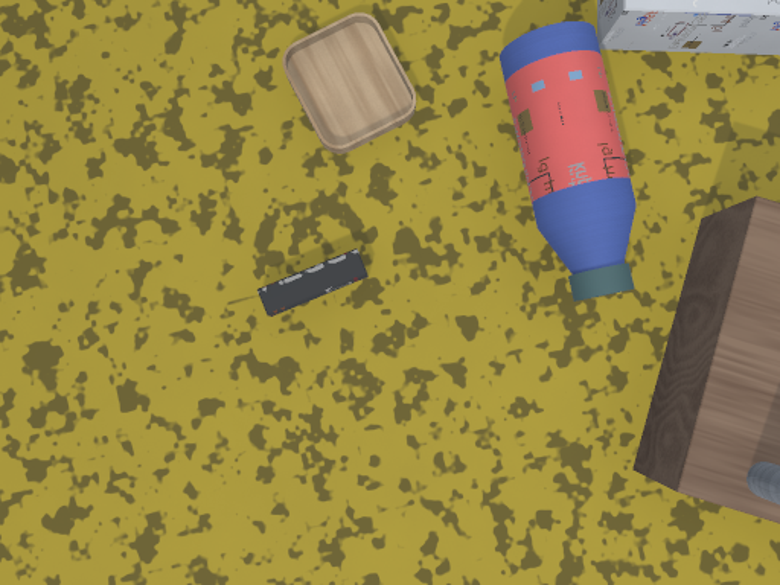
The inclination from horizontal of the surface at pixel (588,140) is 4 deg.
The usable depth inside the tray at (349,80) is 0.8 centimetres.
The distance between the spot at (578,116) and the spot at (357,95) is 12.1 centimetres.
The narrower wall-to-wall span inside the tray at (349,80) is 5.4 centimetres.
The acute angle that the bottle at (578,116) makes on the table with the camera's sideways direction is 78 deg.
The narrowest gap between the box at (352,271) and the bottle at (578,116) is 9.0 centimetres.
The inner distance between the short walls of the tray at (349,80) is 6.1 centimetres.
